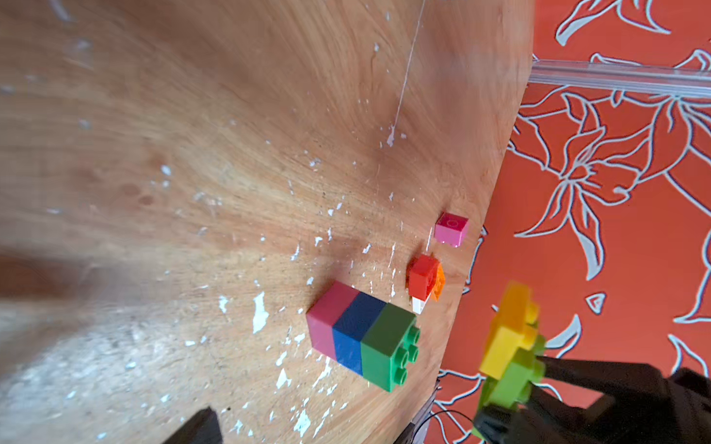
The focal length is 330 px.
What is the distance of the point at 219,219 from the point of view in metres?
0.125

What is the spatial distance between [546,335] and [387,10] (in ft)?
2.402

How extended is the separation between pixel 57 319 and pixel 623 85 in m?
0.940

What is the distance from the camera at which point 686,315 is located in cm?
60.1

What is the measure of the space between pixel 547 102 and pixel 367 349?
0.804 metres

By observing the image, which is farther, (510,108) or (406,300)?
(510,108)

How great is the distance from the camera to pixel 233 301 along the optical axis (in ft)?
0.464

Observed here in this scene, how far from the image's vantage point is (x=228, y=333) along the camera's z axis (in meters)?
0.143

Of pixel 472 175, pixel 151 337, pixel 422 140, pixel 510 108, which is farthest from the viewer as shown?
pixel 510 108

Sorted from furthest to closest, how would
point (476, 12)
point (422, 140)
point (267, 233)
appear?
point (476, 12) > point (422, 140) > point (267, 233)

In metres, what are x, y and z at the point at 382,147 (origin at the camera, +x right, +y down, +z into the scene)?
(0.019, -0.047, 0.224)

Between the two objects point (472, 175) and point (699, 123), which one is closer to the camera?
point (472, 175)

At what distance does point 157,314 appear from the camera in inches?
4.42

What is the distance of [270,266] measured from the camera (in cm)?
15.6

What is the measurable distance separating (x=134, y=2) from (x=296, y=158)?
0.076m

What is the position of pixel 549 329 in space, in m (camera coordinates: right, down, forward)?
(0.425, 0.222, 0.694)

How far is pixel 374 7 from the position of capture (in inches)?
6.99

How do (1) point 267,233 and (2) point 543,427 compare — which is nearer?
(2) point 543,427

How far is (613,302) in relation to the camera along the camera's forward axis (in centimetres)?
65.3

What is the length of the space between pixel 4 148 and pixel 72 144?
0.012m

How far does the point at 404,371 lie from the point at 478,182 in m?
0.427

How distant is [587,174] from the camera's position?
70.7cm

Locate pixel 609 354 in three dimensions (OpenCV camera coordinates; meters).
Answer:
(0.520, 0.255, 0.642)
